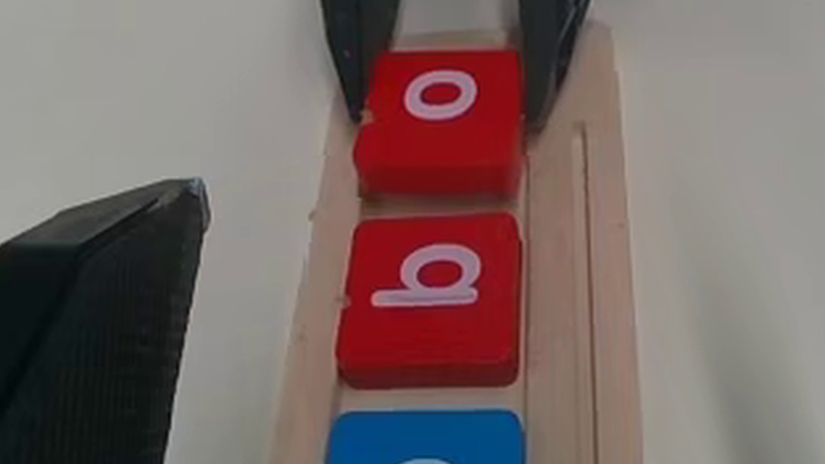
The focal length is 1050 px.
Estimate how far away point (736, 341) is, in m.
0.188
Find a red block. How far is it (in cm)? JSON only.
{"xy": [430, 317], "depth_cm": 18.5}
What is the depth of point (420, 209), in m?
0.210
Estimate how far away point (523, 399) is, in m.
0.182
